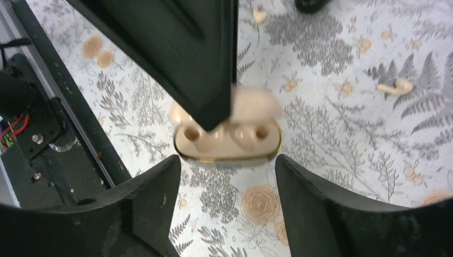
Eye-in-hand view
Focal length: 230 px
The camera's distance to the charging case seen at 213,142 comes out to 10 cm.
